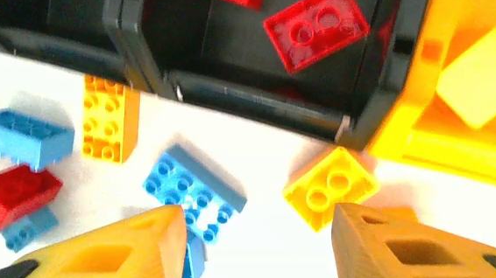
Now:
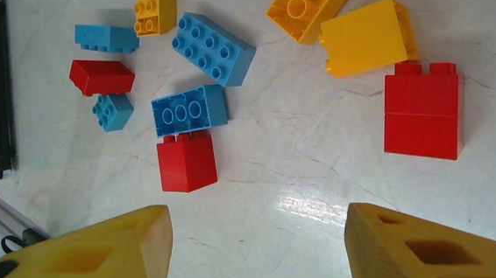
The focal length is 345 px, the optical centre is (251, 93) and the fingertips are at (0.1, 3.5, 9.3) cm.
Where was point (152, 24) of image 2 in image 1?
[113, 153]
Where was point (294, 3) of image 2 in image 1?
[314, 194]
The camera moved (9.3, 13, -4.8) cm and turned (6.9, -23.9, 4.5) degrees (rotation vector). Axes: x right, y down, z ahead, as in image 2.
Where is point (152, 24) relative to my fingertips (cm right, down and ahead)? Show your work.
Match in image 1: (113, 153)
Lens distortion: small
Without the rotation = (113, 153) rotated by (-6.9, 23.9, -4.5) degrees = (268, 196)
Parallax in y = 196 − 24 = 172 px
Pixels from centre = 196 − 93 = 103 px
Depth = (focal length × move down − pixels from centre × move ahead) / parallax = (345 × 13 − 103 × (-4.8)) / 172 = (4485 − (-494.4)) / 172 = 4979.4 / 172 = 28.9 cm
Right of the camera = (x − centre x) × depth / focal length = (152 − 251) × 28.9 / 345 = -8.3 cm
Down from the camera = (y − centre y) × depth / focal length = (24 − 93) × 28.9 / 345 = -5.8 cm
From the fingertips = (right, down, depth) − fingertips = (-8.3, -5.8, 28.9) − (0.1, 3.5, 9.3) = (-8.4, -9.3, 19.6) cm
Between the fingers? no
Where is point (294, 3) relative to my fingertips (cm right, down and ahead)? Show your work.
Match in image 1: (314, 194)
Lens distortion: small
Without the rotation = (314, 194) rotated by (-6.9, 23.9, -4.5) degrees = (507, 254)
Parallax in y = 254 − 3 = 251 px
Pixels from centre = 254 − 93 = 161 px
Depth = (focal length × move down − pixels from centre × move ahead) / parallax = (345 × 13 − 161 × (-4.8)) / 251 = (4485 − (-772.8)) / 251 = 5257.8 / 251 = 20.9 cm
Right of the camera = (x − centre x) × depth / focal length = (294 − 251) × 20.9 / 345 = 2.6 cm
Down from the camera = (y − centre y) × depth / focal length = (3 − 93) × 20.9 / 345 = -5.5 cm
From the fingertips = (right, down, depth) − fingertips = (2.6, -5.5, 20.9) − (0.1, 3.5, 9.3) = (2.5, -9.0, 11.6) cm
Between the fingers? no
